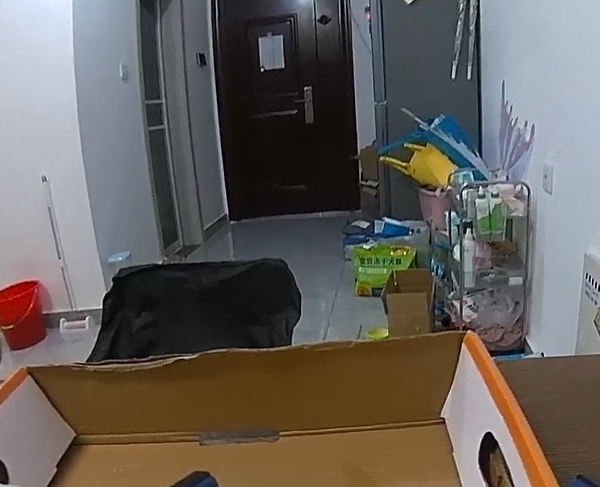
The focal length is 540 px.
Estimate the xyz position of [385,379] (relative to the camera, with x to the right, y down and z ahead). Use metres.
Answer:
(0.057, 0.091, 0.348)

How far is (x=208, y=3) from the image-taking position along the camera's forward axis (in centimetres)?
448.4

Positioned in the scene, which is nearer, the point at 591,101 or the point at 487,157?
the point at 591,101

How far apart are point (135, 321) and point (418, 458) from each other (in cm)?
104.2

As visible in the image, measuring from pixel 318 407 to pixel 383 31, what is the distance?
270.3 cm

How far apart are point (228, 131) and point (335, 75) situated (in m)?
1.050

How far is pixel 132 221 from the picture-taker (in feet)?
10.427

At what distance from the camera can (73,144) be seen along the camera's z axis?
8.451ft

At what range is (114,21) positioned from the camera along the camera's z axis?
288.8 cm

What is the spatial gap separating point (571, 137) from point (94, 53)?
2428mm

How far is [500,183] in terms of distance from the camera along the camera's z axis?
5.934ft

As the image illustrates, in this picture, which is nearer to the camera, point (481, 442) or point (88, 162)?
point (481, 442)

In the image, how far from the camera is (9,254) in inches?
109.15

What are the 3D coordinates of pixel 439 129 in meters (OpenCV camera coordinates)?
(0.626, -0.551, 2.421)

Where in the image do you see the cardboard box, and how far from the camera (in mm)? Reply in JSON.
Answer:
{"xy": [481, 383], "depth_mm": 293}

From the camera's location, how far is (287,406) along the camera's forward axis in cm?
35.9

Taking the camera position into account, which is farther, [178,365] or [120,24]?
[120,24]

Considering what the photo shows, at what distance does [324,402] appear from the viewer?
0.356 metres
